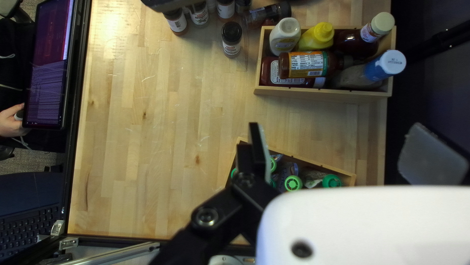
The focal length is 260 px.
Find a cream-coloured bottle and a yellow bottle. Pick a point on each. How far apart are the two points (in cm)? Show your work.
Cream-coloured bottle: pixel (284, 36), depth ≈ 50.5 cm
Yellow bottle: pixel (315, 40), depth ≈ 51.1 cm
Difference in the image plane ≈ 6.3 cm
Depth difference = 51.1 - 50.5 = 0.6 cm
Distance = √(difference in the image plane² + depth difference²) = √(6.3² + 0.6²) = 6.3 cm
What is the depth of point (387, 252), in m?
0.07
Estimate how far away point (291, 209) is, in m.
0.09
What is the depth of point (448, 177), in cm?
12.2
